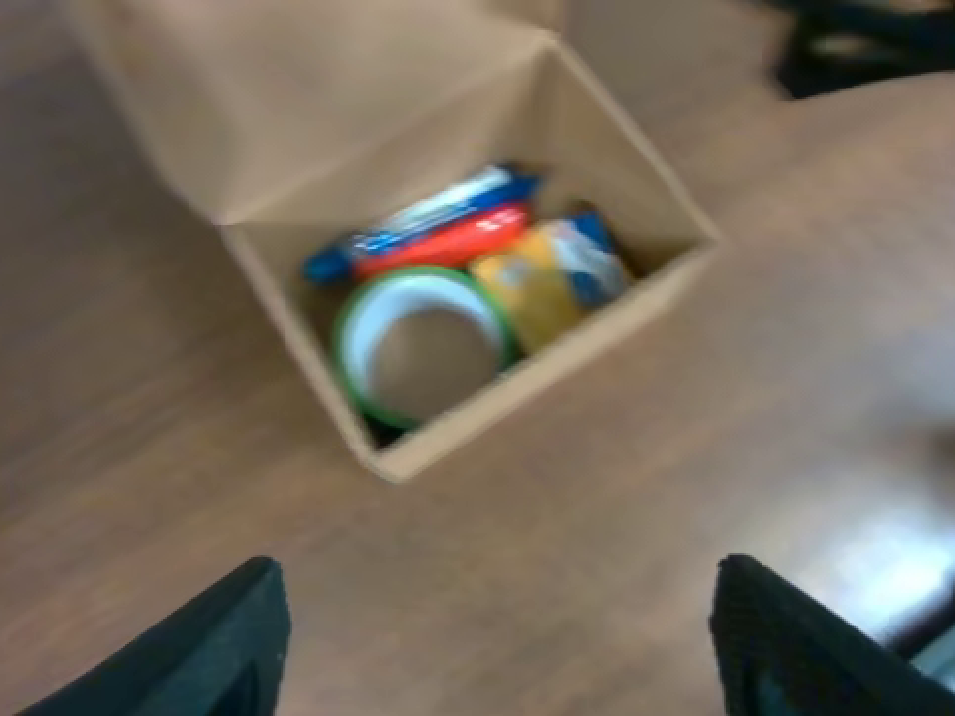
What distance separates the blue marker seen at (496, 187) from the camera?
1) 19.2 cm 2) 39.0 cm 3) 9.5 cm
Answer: 2) 39.0 cm
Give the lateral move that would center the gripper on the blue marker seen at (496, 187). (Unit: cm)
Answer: 0.8 cm left.
